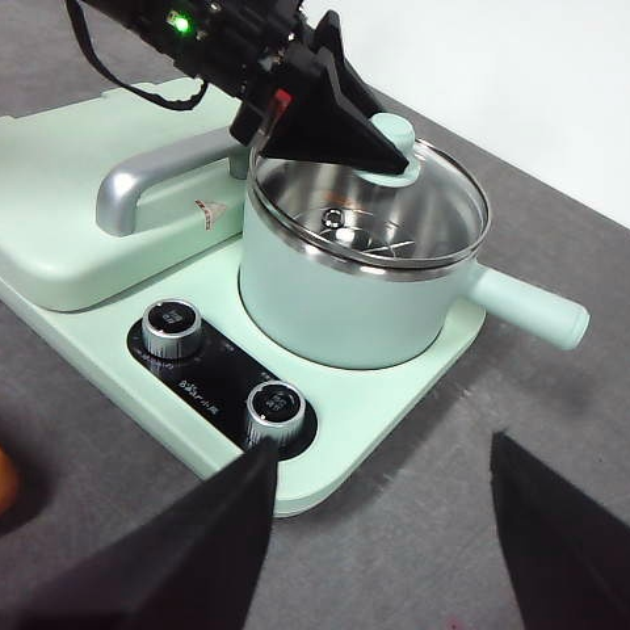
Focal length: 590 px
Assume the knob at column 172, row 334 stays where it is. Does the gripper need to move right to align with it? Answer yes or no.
No
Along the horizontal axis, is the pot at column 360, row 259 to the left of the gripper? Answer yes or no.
Yes
